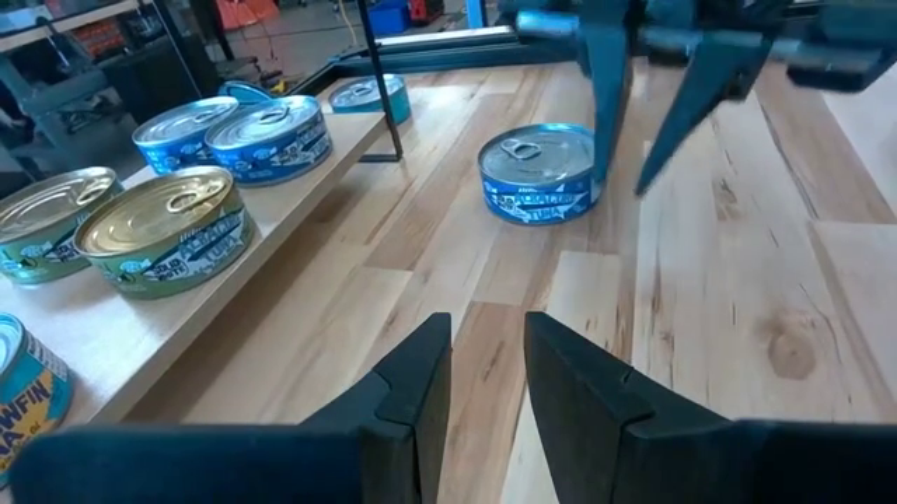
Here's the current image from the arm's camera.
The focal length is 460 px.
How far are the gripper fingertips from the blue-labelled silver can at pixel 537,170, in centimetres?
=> 20.5 cm away.
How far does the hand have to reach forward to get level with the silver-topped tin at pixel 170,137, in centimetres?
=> Looks like 25.5 cm.
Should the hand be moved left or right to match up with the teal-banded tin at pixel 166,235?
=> From what I can see, left.
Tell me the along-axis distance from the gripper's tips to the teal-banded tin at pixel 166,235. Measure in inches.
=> Around 4.7 in forward.
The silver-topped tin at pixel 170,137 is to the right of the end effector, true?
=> nope
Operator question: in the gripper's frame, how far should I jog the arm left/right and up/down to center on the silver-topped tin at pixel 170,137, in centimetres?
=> It's 22.5 cm left and 2.3 cm up in the gripper's frame.
